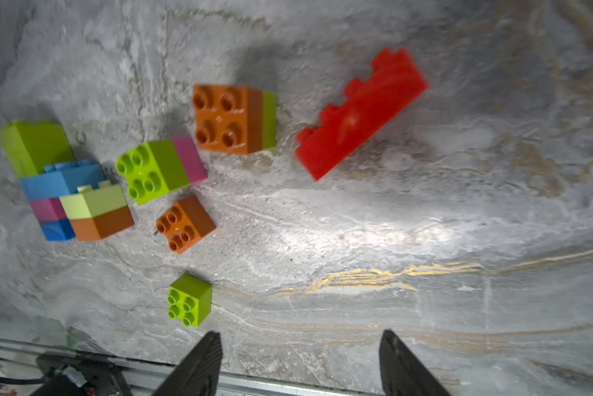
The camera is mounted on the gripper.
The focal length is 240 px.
[request] To move the lime green studded plastic brick located at (x=149, y=165) onto the spot of the red lego brick located at (x=377, y=98) by the shortest path, which way does it go in the image, right or left?
[reply] Right
[request] Sorting the lime green studded plastic brick located at (x=149, y=165) and the red lego brick located at (x=377, y=98) by pixel row counted from the top, smallest first, which ends up first in the list: the red lego brick located at (x=377, y=98) or the lime green studded plastic brick located at (x=149, y=165)?
[reply] The red lego brick
[request] Suppose the image is mirrored so that its left and right trade places. Is the long blue brick located at (x=63, y=177) then on the right or left side?
[reply] Right
[request] Would the lime green studded plastic brick located at (x=149, y=165) be on the right or left hand side of a person looking over the camera's shoulder?
[reply] Left
[request] Would the long blue brick located at (x=63, y=177) have to move leftward in the picture to reach its centre?
[reply] No
